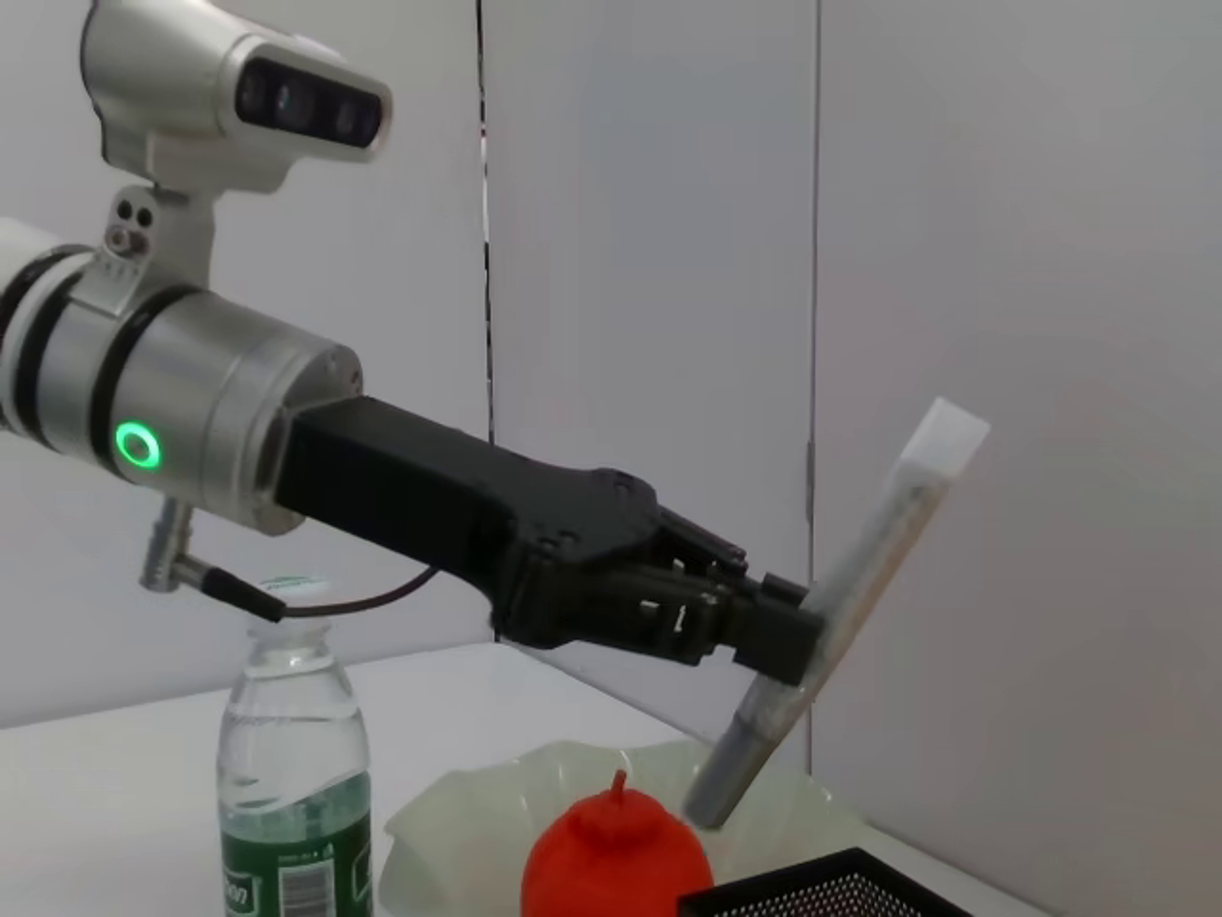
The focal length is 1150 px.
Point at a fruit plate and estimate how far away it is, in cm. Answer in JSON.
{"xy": [464, 835], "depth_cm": 55.1}
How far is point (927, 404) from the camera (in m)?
0.585
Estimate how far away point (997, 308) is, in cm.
54.5
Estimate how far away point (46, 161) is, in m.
0.781
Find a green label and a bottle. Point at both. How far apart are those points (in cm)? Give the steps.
Green label: pixel (319, 877), depth ~ 45.5 cm
Bottle: pixel (294, 744), depth ~ 45.4 cm
Offset in the image plane ~ 5.3 cm
Depth offset = 45.5 - 45.4 = 0.1 cm
Straight-line distance = sqrt(offset in the image plane**2 + depth offset**2) = sqrt(5.3**2 + 0.1**2) = 5.3 cm
